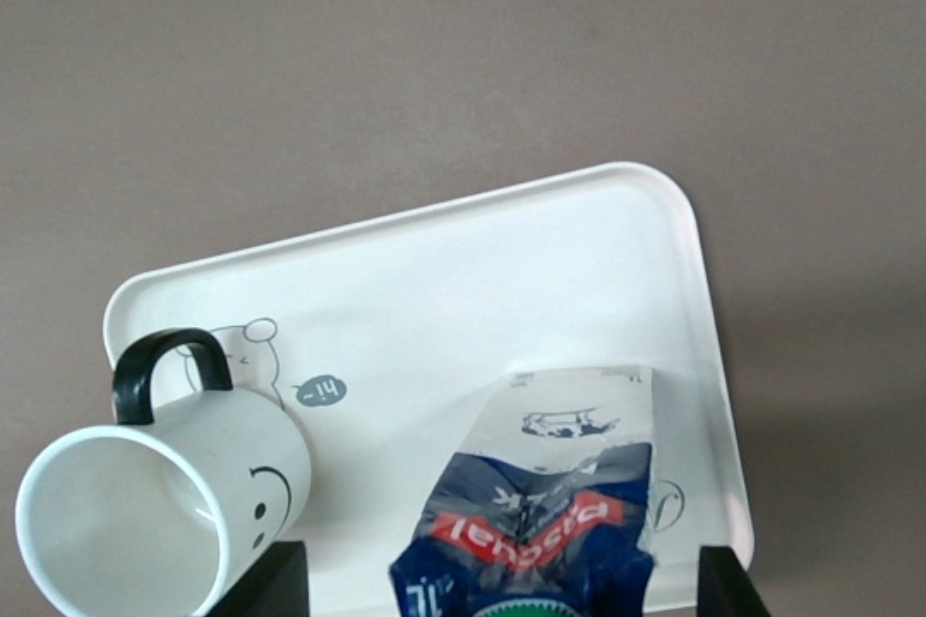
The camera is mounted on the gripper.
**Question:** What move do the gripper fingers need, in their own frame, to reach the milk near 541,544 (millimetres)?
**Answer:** right: 8 mm, up: 9 mm, back: 9 mm

